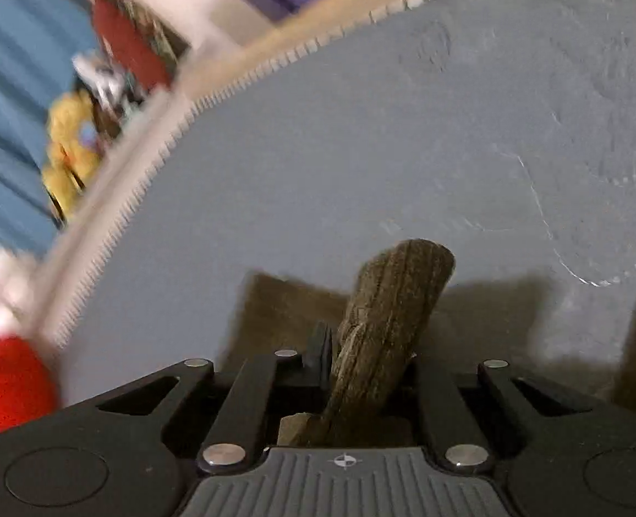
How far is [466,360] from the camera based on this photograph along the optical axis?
162 millimetres

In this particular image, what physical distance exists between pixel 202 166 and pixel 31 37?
1.484 meters

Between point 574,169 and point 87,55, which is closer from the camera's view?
point 574,169

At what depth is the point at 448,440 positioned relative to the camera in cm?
6.2

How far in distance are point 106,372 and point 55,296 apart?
635 millimetres

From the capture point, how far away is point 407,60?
0.330m

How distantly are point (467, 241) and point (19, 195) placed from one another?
179.8cm

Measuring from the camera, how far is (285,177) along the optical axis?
0.387 metres

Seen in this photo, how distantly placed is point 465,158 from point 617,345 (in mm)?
139

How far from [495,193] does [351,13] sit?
416 millimetres

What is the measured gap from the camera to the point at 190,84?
1.091 meters

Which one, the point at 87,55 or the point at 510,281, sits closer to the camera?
the point at 510,281

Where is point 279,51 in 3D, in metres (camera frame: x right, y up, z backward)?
(-0.071, 0.354, -0.647)

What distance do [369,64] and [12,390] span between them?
3.033 feet

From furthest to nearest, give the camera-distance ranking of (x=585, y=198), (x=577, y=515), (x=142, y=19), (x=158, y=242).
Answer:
(x=142, y=19) > (x=158, y=242) > (x=585, y=198) > (x=577, y=515)

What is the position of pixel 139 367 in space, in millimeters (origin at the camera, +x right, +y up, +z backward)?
(-211, -128, -444)

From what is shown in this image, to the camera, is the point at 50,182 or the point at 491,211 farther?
the point at 50,182

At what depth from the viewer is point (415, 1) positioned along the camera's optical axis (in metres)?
0.389

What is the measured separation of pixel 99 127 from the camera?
1.138m

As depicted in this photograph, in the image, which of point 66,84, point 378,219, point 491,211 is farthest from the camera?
point 66,84

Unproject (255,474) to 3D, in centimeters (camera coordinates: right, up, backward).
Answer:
(-1.0, -3.3, -5.7)

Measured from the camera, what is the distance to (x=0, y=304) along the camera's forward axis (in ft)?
3.176

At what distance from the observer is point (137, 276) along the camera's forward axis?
63.6 cm
